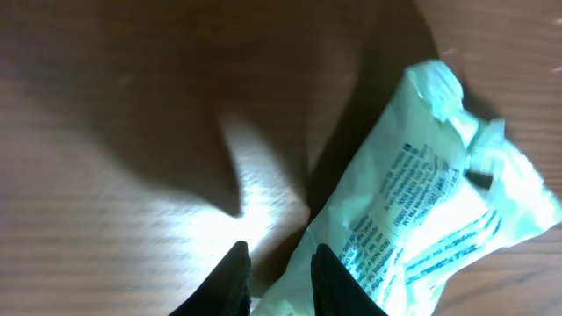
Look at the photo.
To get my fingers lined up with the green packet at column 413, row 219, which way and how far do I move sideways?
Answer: In the left-right direction, the green packet at column 413, row 219 is displaced from the claw by 0.044 metres to the right.
